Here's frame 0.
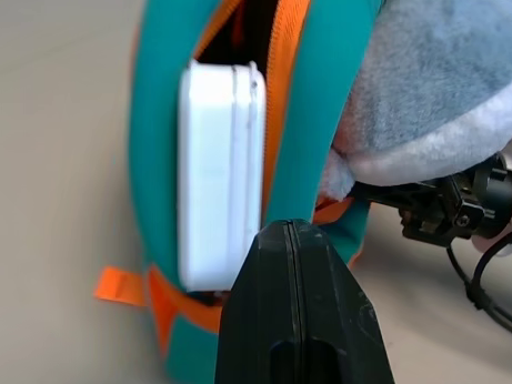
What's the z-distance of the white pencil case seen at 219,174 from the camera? It's roughly 0.155 m from the lens.
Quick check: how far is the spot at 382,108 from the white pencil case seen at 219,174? Somewhere around 0.066 m.
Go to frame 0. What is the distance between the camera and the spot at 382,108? Close to 0.165 m.
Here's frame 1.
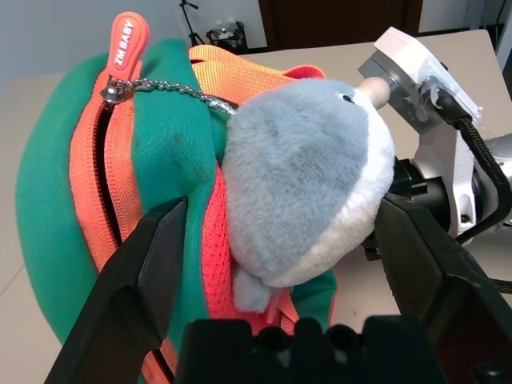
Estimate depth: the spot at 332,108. The spot at 332,108 sits about 0.115 m away.
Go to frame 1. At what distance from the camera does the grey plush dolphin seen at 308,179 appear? I'd estimate 0.112 m.
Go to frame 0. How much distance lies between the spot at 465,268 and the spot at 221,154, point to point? Just about 0.324 m.
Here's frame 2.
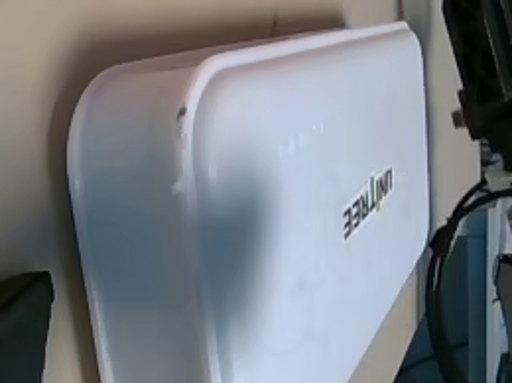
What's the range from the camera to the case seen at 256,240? Estimated at 0.142 m.
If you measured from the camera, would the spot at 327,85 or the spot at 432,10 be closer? The nearer one is the spot at 327,85.
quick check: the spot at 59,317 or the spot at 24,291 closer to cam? The spot at 24,291 is nearer the lens.
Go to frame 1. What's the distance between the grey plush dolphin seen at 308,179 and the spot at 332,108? roughly 0.028 m
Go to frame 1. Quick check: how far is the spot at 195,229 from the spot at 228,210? Estimated: 0.015 m.
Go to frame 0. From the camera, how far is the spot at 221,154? Estimated at 0.153 m.
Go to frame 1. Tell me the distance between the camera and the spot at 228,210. 0.118 m, roughly.
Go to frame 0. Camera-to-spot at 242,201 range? It's about 0.158 m away.
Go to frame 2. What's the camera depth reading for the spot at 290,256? 0.157 m from the camera.
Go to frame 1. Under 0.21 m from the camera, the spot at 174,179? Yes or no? Yes
